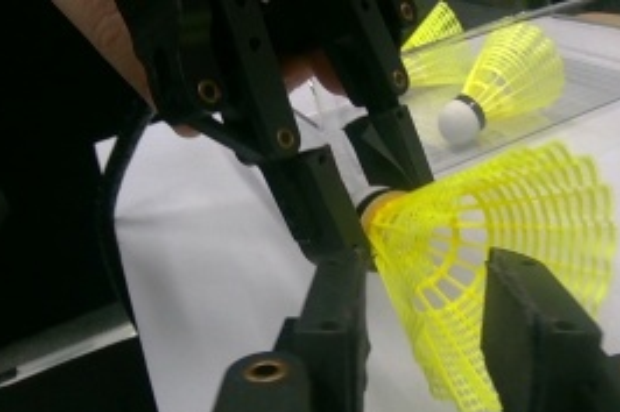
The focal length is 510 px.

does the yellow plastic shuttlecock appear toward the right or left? Right.
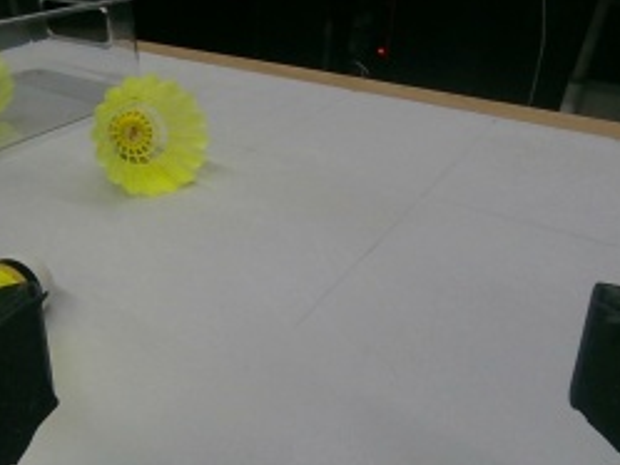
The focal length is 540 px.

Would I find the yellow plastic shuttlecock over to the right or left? Left.
